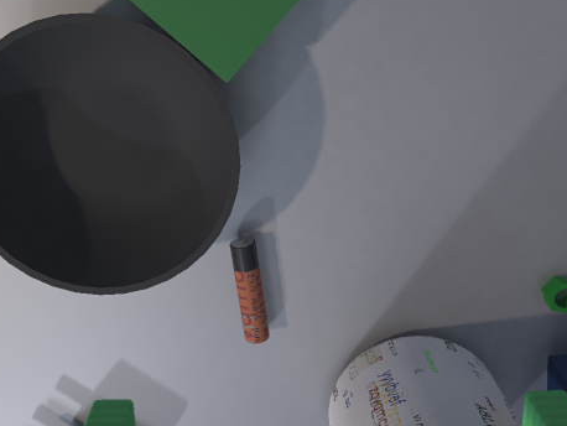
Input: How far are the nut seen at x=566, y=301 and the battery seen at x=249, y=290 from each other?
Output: about 0.132 m
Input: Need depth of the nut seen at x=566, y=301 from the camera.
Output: about 0.285 m
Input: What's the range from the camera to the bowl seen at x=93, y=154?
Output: about 0.253 m
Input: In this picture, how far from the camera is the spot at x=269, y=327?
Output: about 0.288 m
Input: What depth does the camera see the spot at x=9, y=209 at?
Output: about 0.244 m
